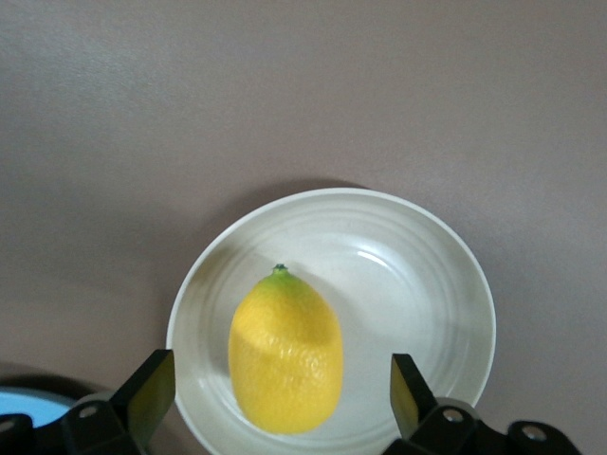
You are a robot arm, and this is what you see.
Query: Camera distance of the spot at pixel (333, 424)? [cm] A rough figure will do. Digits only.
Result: 24
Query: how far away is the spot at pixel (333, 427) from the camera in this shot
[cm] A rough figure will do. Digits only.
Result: 24
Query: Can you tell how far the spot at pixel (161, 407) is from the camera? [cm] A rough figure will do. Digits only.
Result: 14
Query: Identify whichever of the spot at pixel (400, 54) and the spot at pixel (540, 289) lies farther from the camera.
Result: spot at pixel (540, 289)
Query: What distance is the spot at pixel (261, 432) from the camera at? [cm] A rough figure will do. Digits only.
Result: 24
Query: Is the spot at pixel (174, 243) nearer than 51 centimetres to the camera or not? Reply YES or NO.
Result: YES
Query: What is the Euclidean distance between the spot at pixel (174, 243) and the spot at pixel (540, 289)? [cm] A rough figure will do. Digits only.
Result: 24
